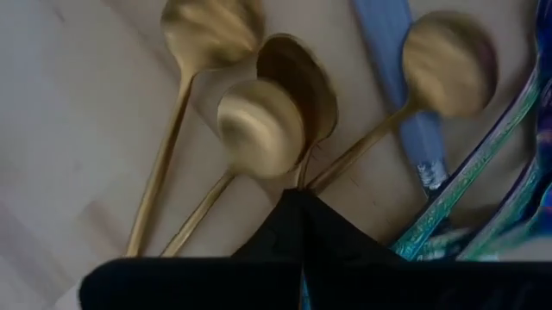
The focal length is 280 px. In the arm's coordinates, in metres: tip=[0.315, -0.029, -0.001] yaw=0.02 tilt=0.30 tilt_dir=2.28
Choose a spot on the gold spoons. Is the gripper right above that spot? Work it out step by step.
Gold spoons: pixel (262, 129)
Where the gripper would land: (305, 201)
Offset right in the picture: about -0.012 m
Offset up in the picture: about 0.030 m
Picture right, in the arm's axes = (cos(yaw), sin(yaw)) = (cos(0.02), sin(0.02)) = (1.000, 0.020)
Picture up, in the arm's axes = (-sin(yaw), cos(yaw)) = (-0.020, 1.000)
Move = offset right * picture right + offset up * picture up = -0.012 * (1.000, 0.020) + 0.030 * (-0.020, 1.000) = (-0.013, 0.030) m
Target = tip + move = (0.315, -0.029) + (-0.013, 0.030) = (0.302, 0.001) m
Distance to move = sqrt((-0.013)^2 + 0.030^2) = 0.033 m
Lined up (within 0.02 m)? 0.033 >= 0.02, so no
